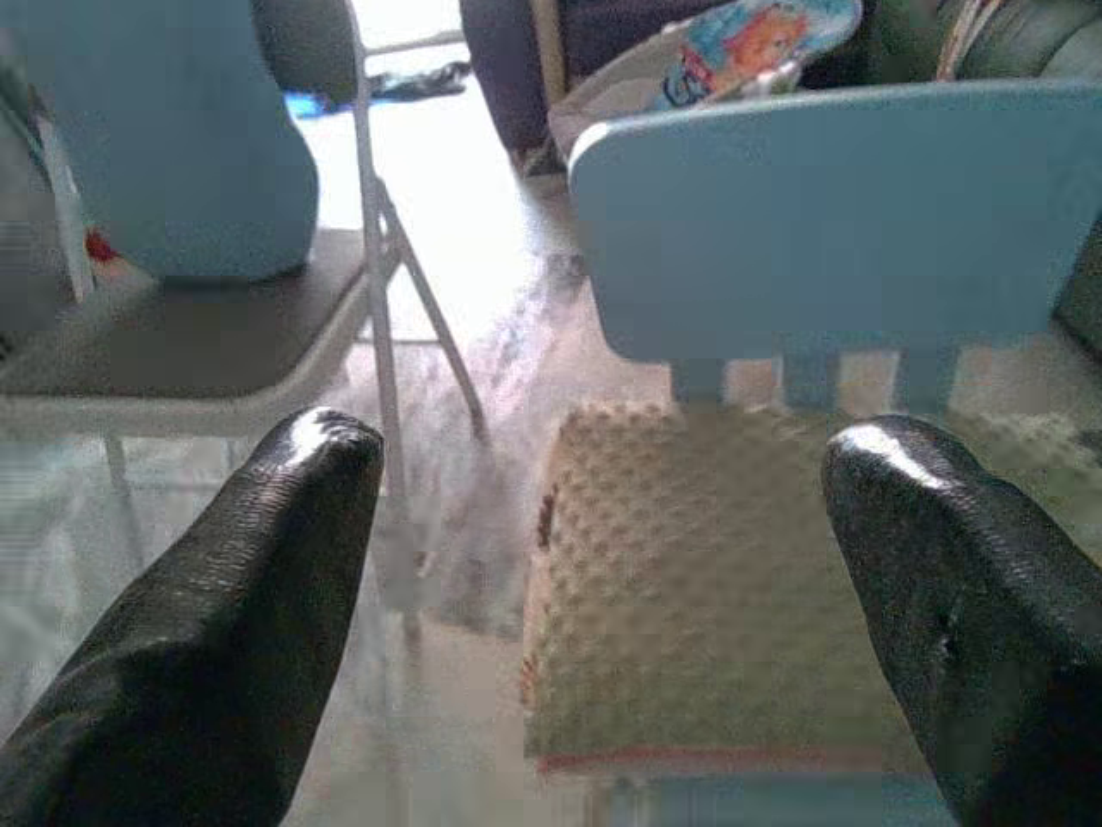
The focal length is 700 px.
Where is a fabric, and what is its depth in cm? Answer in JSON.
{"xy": [694, 624], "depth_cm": 44.9}
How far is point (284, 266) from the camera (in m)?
0.830
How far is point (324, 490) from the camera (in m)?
0.081
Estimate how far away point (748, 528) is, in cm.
49.0
